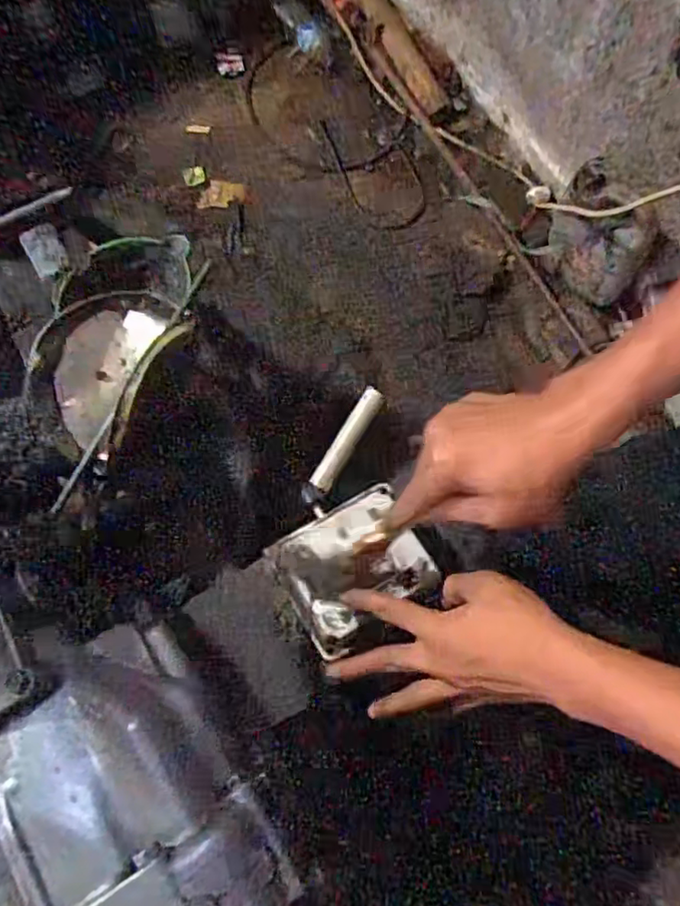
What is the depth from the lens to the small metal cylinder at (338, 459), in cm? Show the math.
Edge pixels: (374, 387), (310, 507)
Actual size across the view ≈ 12.8 cm
Size in the image = √((374 - 310)² + (507 - 387)²) = 136 px
Focal length ≈ 610 px
Depth = focal length · actual size / size in the image = 610 · 12.8 / 136 = 57.4 cm
